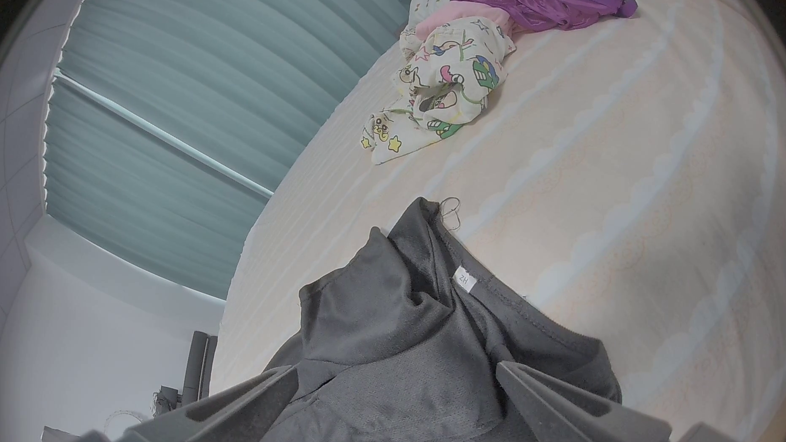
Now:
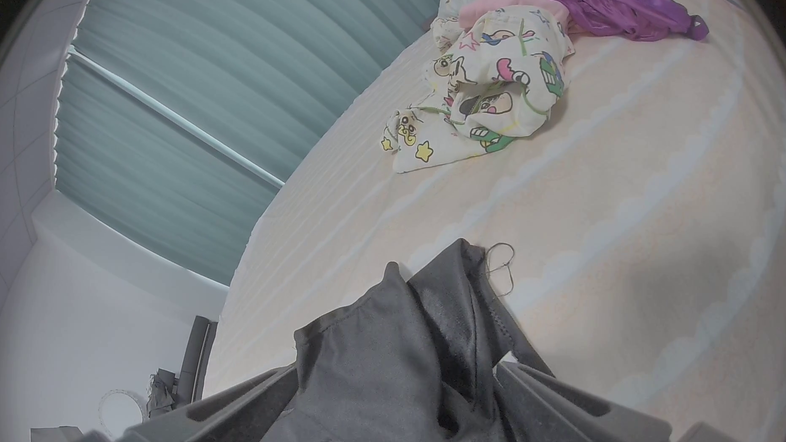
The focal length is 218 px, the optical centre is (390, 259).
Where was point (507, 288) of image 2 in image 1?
[455, 225]
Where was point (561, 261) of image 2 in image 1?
[491, 200]
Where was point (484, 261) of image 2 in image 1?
[438, 211]
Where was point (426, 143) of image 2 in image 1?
[395, 137]
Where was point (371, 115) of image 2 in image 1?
[352, 121]
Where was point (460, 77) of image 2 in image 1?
[416, 84]
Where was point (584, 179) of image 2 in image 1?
[508, 144]
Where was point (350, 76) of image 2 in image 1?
[330, 86]
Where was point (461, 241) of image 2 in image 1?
[420, 198]
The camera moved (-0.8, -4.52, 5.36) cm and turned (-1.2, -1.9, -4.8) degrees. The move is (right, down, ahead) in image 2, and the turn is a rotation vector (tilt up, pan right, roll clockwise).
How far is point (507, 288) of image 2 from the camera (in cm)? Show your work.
Match in image 1: (455, 225)
Lens distortion: too large to triangulate
Depth by eye ≈ 12.6 cm
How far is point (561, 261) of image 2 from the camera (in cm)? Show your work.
Match in image 1: (491, 200)
Lens distortion: too large to triangulate
Depth by eye ≈ 10.8 cm
